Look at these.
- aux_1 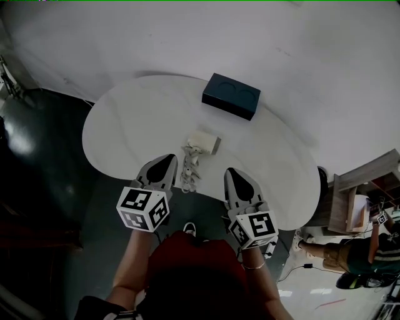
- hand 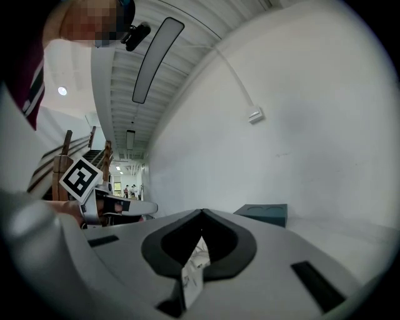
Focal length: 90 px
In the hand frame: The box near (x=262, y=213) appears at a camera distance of 339 mm.
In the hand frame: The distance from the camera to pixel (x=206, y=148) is 813 mm.
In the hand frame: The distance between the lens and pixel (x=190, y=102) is 1071 mm.
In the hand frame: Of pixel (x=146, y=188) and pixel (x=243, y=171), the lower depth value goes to pixel (x=243, y=171).
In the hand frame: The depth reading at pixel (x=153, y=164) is 2256 mm.
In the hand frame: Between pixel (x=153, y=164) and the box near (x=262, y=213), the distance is 2439 mm.
